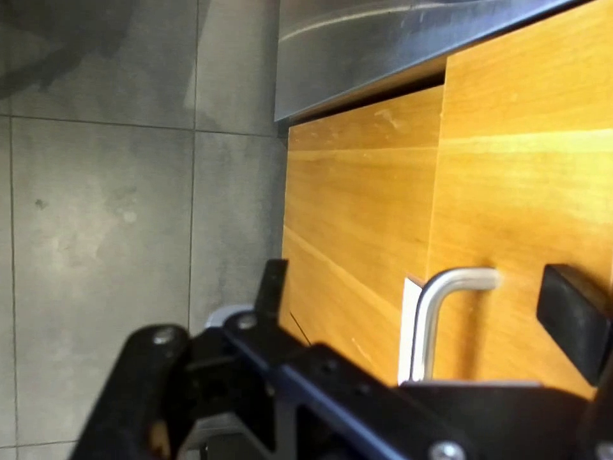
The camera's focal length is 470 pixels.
depth to the spot at (189, 210) (centimeters): 89.9
lens-to-spot at (460, 79) distance (centimeters): 22.5
est. distance the spot at (216, 130) to the spot at (460, 79) (centimeters): 71.0
the spot at (485, 407) camera range (centimeters): 8.9
the spot at (527, 369) or the spot at (159, 23) farther away: spot at (159, 23)
range to the spot at (54, 94) (centimeters): 82.6
depth of the spot at (216, 130) (centimeters): 88.3
